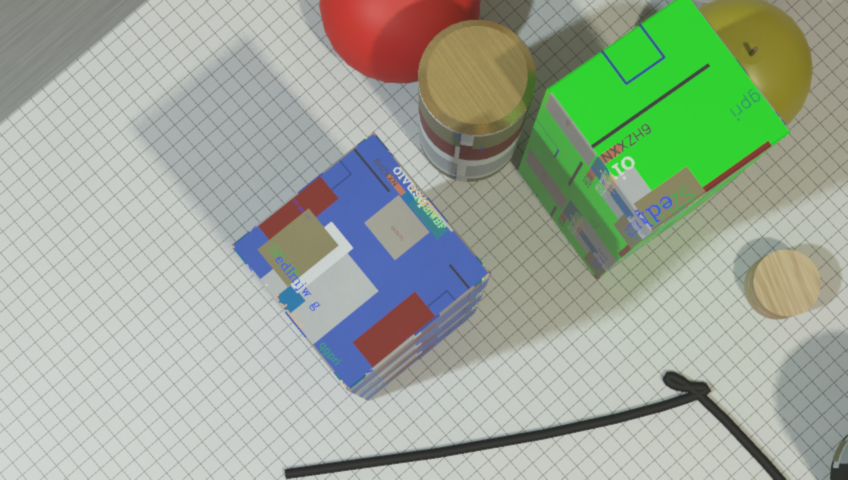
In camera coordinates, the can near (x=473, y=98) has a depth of 65.7 cm.
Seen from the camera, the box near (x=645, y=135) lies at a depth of 59.6 cm.
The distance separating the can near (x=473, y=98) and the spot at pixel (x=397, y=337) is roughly 13.7 cm.
